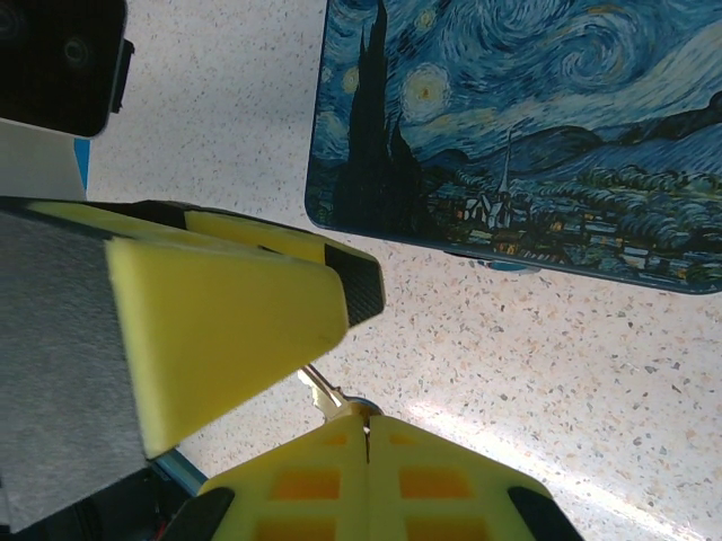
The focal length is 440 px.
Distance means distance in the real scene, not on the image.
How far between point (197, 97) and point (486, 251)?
1.127 feet

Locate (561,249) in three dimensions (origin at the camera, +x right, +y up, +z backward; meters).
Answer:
(0.067, 0.009, -0.148)

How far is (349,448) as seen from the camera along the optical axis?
76 millimetres

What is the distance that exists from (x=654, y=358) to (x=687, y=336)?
16 mm

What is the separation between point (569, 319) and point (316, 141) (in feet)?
0.497

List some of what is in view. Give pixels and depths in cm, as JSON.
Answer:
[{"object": "box", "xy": [530, 135], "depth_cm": 15.2}, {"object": "key", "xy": [328, 395], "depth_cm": 12.5}]

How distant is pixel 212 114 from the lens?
38.8cm

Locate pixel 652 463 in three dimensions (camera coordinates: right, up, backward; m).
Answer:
(0.131, -0.085, -0.197)

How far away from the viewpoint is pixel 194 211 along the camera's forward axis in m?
0.130

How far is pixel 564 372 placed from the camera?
21.8 cm

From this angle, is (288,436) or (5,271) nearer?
(5,271)

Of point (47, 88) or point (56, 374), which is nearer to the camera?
point (56, 374)

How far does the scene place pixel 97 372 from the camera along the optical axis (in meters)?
0.068

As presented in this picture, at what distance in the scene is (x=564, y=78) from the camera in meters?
0.145

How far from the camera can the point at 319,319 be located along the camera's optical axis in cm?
8.1

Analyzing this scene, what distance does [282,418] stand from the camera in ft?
1.127

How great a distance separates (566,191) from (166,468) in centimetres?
45.7

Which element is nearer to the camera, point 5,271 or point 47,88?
point 5,271
